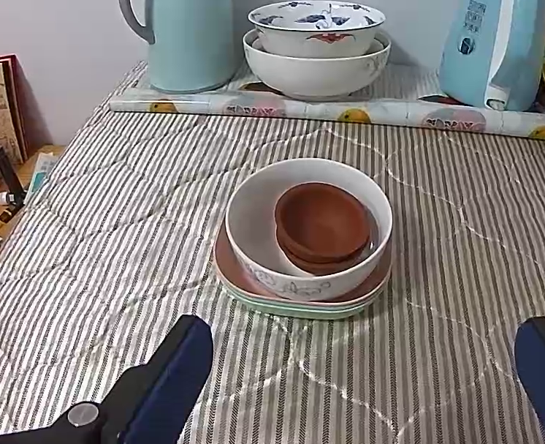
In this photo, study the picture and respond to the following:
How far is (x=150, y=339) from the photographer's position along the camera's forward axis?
34.7cm

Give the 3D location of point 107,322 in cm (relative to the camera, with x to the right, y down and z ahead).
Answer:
(-14.4, 8.4, 36.0)

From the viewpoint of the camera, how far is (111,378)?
1.064 ft

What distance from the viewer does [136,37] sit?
70.1cm

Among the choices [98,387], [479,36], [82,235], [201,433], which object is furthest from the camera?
[479,36]

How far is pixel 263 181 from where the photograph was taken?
0.365 m

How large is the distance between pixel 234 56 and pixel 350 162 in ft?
0.881

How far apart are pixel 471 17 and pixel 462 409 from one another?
1.531 ft

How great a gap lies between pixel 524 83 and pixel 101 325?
0.563 metres

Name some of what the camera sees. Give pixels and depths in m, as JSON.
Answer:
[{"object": "pink plate", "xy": [226, 262], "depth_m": 0.349}, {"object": "teal thermos jug", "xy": [185, 5], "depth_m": 0.526}, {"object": "green plate", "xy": [299, 310], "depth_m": 0.328}, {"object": "white bowl", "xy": [255, 239], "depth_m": 0.336}]

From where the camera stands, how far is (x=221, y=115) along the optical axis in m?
0.566

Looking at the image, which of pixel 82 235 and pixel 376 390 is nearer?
pixel 376 390

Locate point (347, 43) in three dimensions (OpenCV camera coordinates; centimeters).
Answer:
(8.4, -21.2, 50.0)

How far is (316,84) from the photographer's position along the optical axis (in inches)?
20.32

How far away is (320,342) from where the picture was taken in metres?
0.336

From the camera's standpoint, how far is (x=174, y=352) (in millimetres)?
102

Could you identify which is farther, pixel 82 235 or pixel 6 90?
pixel 6 90

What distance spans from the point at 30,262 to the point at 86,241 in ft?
0.218
